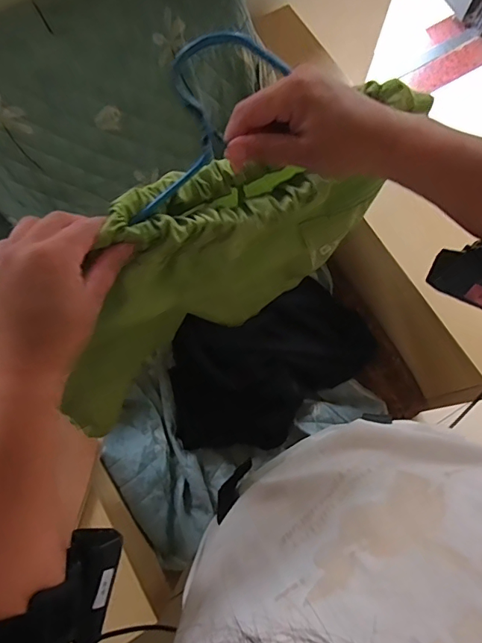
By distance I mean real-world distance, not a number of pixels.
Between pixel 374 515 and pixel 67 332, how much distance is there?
0.209 metres

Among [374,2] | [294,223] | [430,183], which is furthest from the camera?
[374,2]

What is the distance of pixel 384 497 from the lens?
26.2cm

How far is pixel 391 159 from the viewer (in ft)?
0.919

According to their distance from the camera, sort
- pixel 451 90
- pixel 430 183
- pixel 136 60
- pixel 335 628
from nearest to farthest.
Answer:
pixel 335 628
pixel 430 183
pixel 136 60
pixel 451 90

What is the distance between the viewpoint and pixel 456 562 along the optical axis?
0.200 meters

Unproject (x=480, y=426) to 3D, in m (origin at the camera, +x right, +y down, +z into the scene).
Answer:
(0.374, 0.163, 0.691)

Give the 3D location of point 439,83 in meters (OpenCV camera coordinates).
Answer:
(0.649, -0.781, 1.454)

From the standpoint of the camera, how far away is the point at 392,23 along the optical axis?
1.672m

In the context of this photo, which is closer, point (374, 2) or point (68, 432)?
point (68, 432)

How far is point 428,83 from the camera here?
144.9 cm

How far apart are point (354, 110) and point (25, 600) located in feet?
1.110

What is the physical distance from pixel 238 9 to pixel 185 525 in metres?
0.868

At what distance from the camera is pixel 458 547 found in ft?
0.672

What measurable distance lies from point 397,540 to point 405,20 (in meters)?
1.944

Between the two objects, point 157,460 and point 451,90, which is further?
point 451,90

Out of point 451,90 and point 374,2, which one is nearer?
point 374,2

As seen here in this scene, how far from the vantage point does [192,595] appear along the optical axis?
33.8 centimetres

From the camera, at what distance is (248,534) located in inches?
13.66

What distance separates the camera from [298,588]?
23.9 cm

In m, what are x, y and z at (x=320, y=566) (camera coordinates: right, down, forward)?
(0.044, 0.135, 0.245)

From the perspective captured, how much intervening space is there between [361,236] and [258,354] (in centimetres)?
27.7

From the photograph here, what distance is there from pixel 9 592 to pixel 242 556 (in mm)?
156
